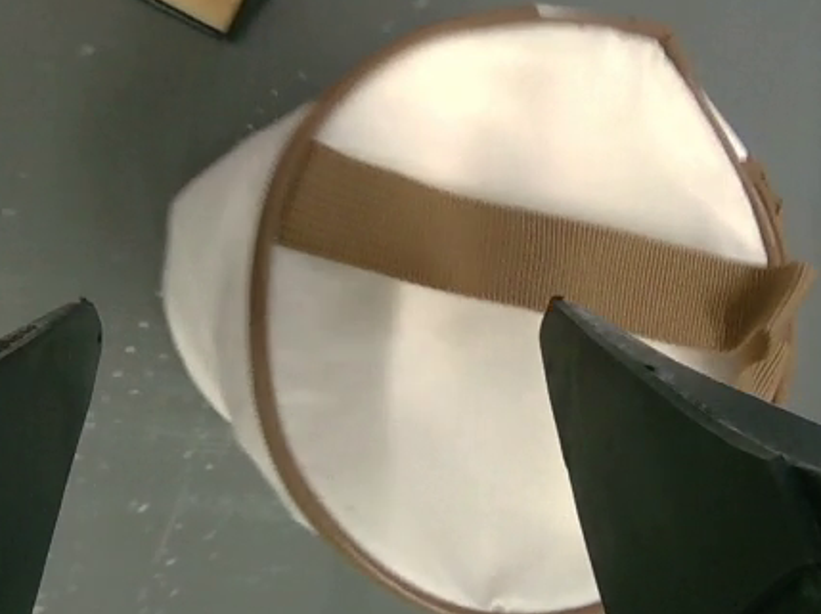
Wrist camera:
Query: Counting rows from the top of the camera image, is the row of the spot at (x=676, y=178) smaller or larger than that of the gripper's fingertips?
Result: Smaller
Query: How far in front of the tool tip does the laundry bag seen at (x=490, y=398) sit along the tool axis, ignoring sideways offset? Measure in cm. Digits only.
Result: 0.7
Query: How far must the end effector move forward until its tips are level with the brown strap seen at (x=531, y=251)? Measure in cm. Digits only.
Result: 3.7
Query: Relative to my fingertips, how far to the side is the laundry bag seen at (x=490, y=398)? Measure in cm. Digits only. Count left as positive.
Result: -4.3
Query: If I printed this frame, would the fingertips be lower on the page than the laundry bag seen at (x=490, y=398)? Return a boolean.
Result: False
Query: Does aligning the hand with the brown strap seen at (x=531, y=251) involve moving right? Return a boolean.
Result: True
